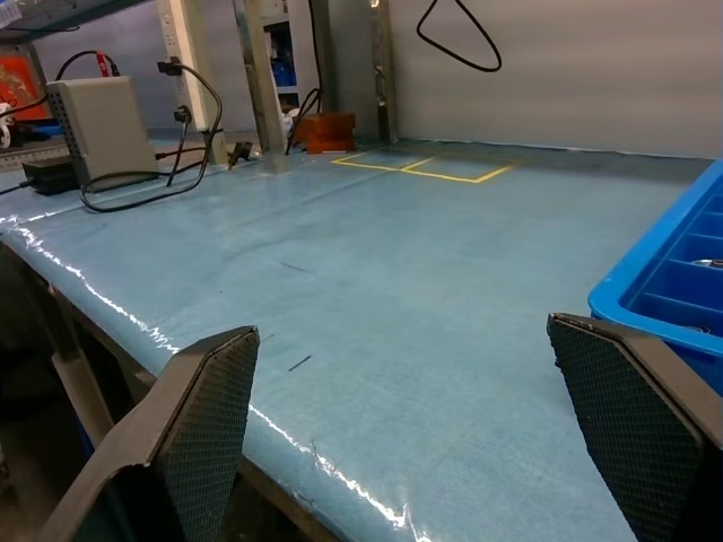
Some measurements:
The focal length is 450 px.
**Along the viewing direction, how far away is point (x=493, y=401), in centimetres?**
I'd say 23.8 cm.

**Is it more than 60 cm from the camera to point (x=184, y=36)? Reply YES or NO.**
YES

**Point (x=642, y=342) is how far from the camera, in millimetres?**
Maybe 79 mm.

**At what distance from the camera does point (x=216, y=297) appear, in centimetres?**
Approximately 37.6 cm.

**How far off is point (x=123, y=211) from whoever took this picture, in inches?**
The camera is 25.0 in from point (x=123, y=211).

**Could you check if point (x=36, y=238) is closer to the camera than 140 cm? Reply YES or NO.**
YES

